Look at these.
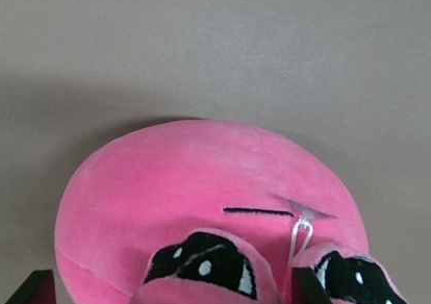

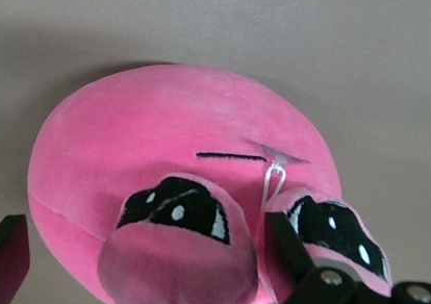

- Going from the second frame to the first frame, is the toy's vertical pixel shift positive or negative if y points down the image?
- positive
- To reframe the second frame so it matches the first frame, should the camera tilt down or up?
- up
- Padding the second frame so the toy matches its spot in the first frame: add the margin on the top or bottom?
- top
